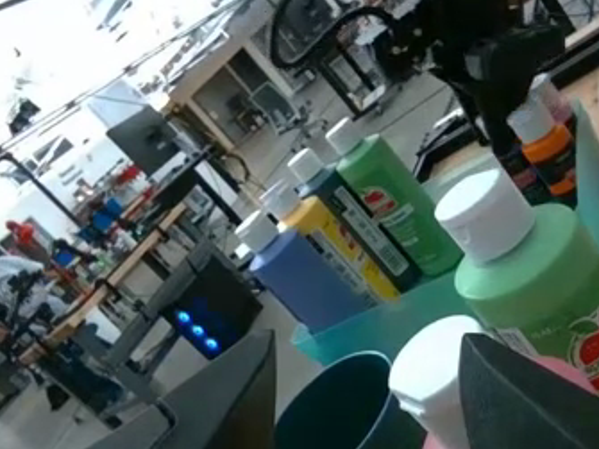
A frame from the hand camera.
Calling sorted(objects, key=lambda o: o.y) on pixel coordinates with y pointing down, which is first, the yellow-orange bottle at (546, 136) or the pink bottle at (422, 374)?
Answer: the yellow-orange bottle
If I poke the right side of the yellow-orange bottle at (546, 136), as seen in the image, does it move closer to the green bottle at (371, 169)?
Answer: yes
If both were the same real size, which would look bigger in the photo: the yellow-orange bottle at (546, 136) or the pink bottle at (422, 374)?
Answer: the pink bottle
Is the yellow-orange bottle at (546, 136) lost if only the left half of the frame is kept?
Answer: yes
If the two objects were slid sideways until they lined up along the camera's line of sight, which would block the other from view, the pink bottle at (422, 374) or the green bottle at (371, 169)?
Answer: the pink bottle
In pixel coordinates where y counts downward from the top row, which of the green bottle at (371, 169) or the pink bottle at (422, 374) has the larger y value?
Answer: the pink bottle
